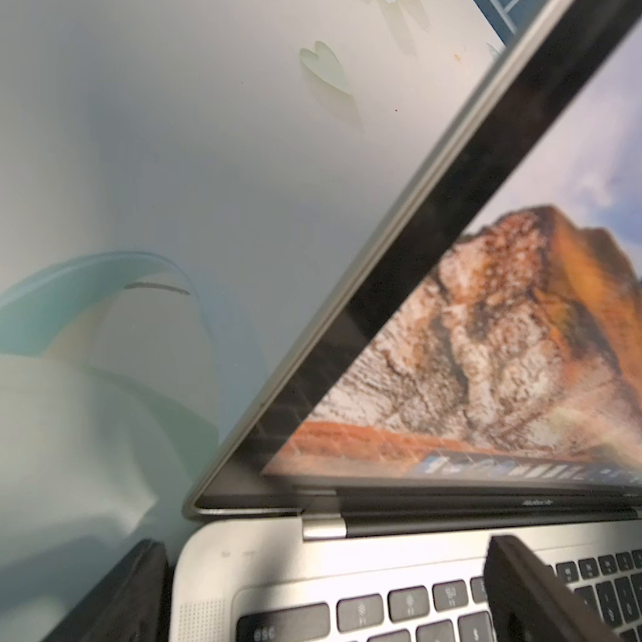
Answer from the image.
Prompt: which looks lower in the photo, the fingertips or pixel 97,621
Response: Pixel 97,621.

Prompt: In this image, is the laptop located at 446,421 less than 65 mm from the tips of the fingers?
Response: Yep.

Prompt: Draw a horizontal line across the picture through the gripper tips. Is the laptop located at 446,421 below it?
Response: Nope.

